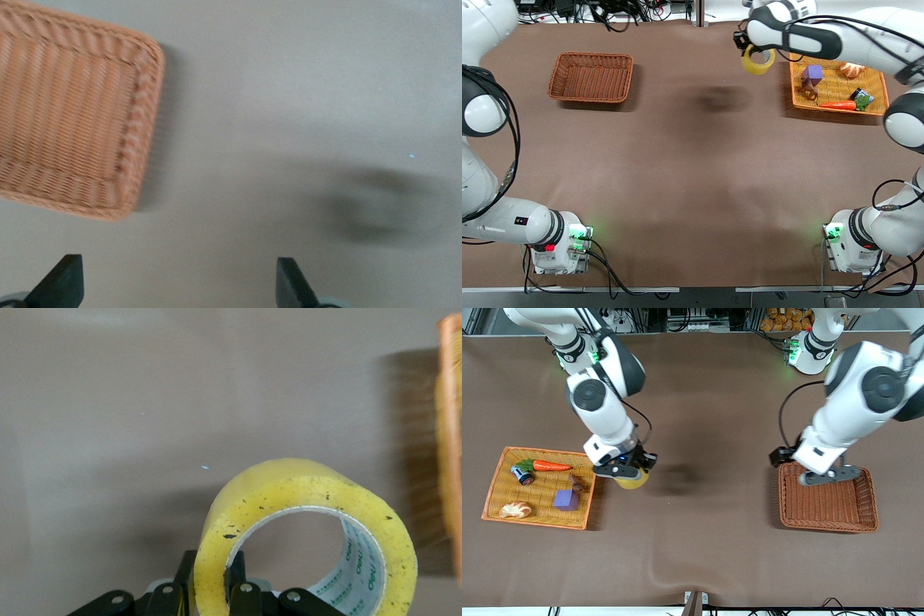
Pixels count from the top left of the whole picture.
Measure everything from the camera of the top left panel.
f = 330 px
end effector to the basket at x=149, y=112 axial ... 10.1 in
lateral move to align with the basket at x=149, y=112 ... 2.1 in to the left
